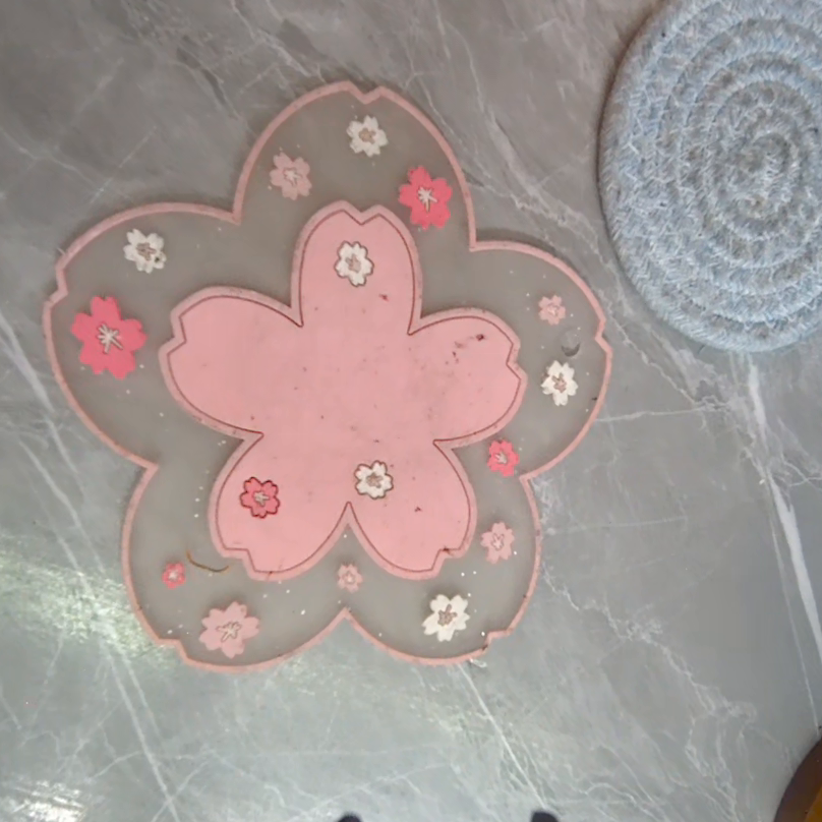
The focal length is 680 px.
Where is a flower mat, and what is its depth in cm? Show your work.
Pixel: (340, 372)
Endpoints: (123, 540), (567, 266)
Span in pixels = sqrt((567 - 123)**2 + (540 - 266)**2) = 522 px
Physical span ~ 14.5 cm
Distance from the camera = focal length * physical span / span in pixels = 680 * 14.5 / 522 = 18.9 cm
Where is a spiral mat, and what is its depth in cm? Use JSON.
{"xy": [747, 152], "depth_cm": 20.8}
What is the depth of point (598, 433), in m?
0.21
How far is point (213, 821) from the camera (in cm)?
20.0
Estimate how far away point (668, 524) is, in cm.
22.3
